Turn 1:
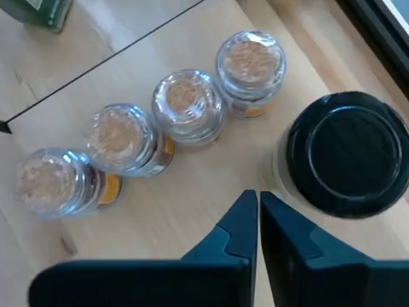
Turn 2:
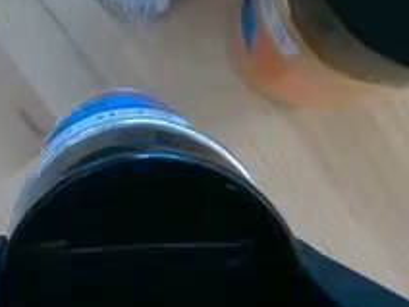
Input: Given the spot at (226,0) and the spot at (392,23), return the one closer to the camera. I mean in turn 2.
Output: the spot at (392,23)
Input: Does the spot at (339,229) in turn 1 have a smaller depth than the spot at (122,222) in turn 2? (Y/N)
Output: N
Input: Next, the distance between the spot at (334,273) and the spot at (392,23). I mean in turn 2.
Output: 39 mm
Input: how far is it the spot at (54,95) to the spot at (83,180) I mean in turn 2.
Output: 177 mm
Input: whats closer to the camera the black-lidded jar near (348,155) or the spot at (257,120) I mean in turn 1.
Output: the black-lidded jar near (348,155)
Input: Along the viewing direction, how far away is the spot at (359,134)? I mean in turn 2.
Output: 217 mm
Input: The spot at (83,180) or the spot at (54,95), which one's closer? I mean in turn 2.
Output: the spot at (83,180)
